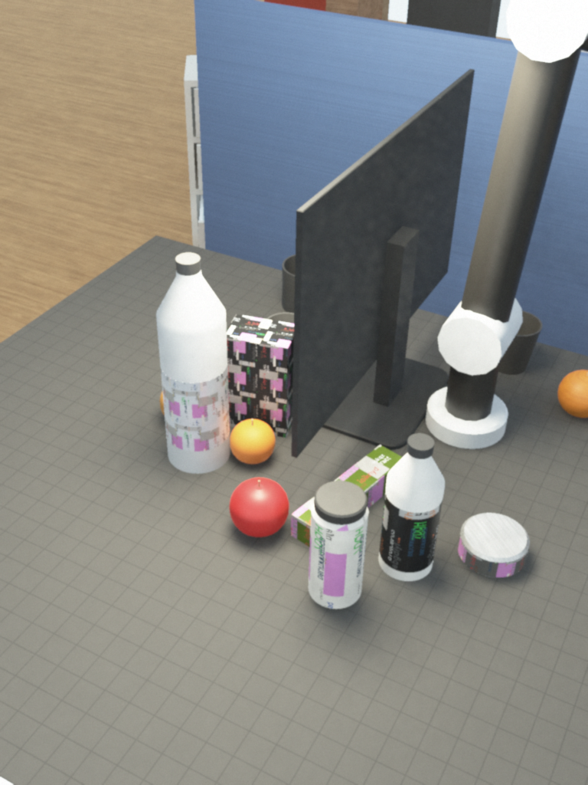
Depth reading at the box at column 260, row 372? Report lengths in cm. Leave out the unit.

127

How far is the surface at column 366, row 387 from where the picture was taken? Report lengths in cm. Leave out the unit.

142

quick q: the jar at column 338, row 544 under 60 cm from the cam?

Nope

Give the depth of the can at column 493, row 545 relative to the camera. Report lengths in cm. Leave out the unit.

112

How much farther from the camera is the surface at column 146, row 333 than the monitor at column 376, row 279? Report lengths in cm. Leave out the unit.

31

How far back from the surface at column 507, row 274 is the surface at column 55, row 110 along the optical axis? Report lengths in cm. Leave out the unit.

314

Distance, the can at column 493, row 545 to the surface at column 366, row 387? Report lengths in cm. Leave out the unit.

38

